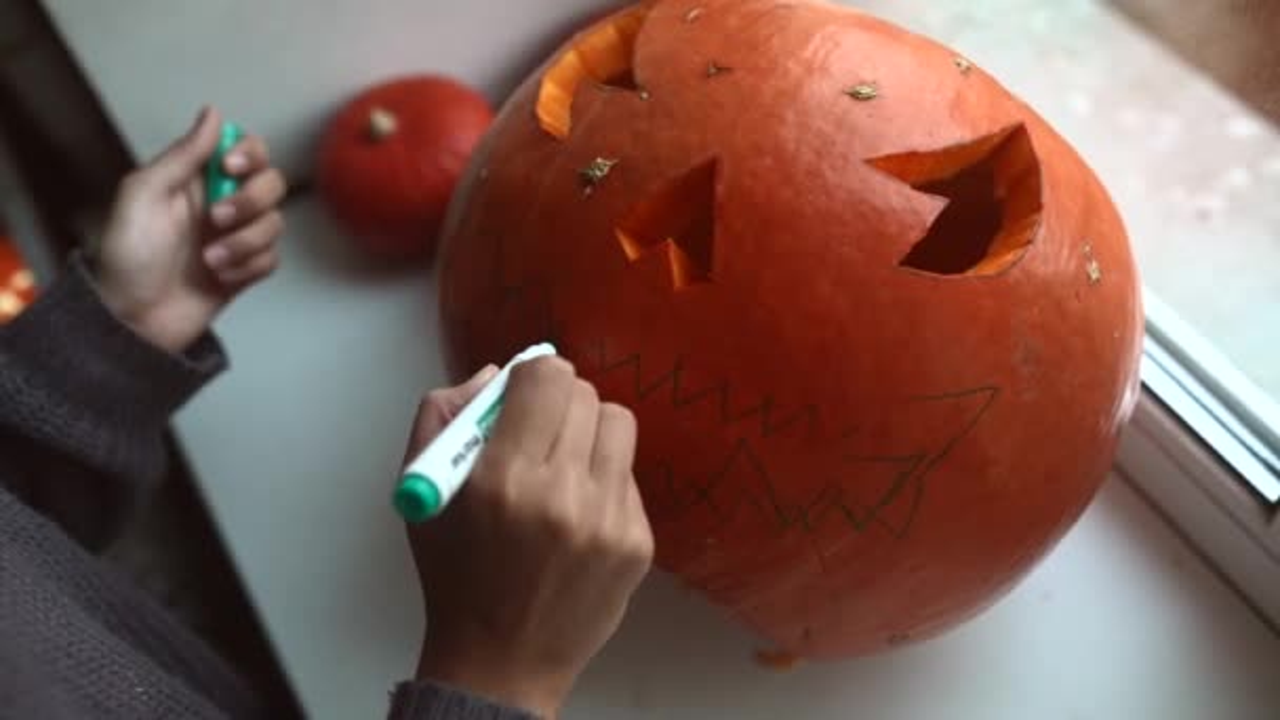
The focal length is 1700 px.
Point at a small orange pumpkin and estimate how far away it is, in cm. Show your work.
Location: (398, 161)
Edges: (356, 241), (447, 78)
Span in the image = √((447 − 356)² + (241 − 78)²) = 187 px
Actual span ≈ 11.0 cm
Depth = focal length × actual span ÷ span in the image = 1700 × 11.0 ÷ 187 = 100.0 cm
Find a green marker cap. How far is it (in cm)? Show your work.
Location: (215, 167)
Edges: (211, 205), (232, 123)
Span in the image = √((232 − 211)² + (205 − 123)²) = 85 px
Actual span ≈ 4.8 cm
Depth = focal length × actual span ÷ span in the image = 1700 × 4.8 ÷ 85 = 96.0 cm
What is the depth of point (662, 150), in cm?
74.6
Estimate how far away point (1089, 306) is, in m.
0.745
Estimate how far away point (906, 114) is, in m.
0.742
